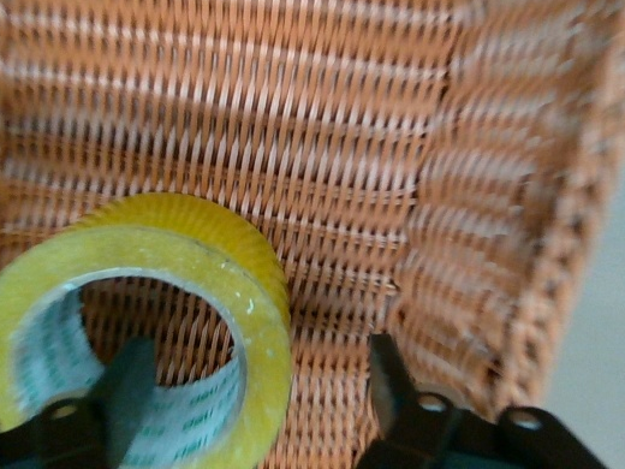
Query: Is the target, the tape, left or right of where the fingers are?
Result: Relative to my fingers, the tape is on my left.
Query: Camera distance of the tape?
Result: Along the camera's viewing axis, the tape is 17.0 centimeters out.
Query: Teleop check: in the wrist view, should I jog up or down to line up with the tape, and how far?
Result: For the arm to point straight at the tape, its up/down shift in the gripper's own frame is 0.5 centimeters down.
